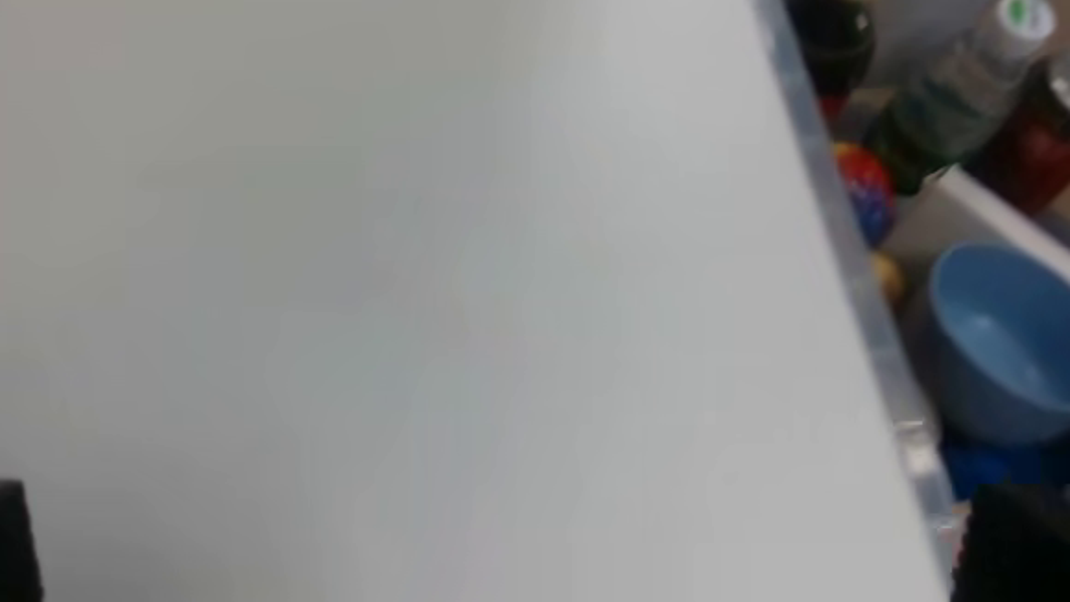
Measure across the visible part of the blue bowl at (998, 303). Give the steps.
True size ≈ 11.2 cm
Edges: (998, 246), (998, 444)
Apparent size = 444 − 246 = 198 px
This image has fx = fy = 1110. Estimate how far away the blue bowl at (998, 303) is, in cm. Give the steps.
Distance = focal length × true size / apparent size = 1110 × 11.2 / 198 = 62.8 cm
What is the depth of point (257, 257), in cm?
43.0
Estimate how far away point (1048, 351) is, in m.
0.625
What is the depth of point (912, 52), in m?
0.687
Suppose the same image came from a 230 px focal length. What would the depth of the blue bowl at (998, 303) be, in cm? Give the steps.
Distance = focal length × true size / apparent size = 230 × 11.2 / 198 = 13.0 cm
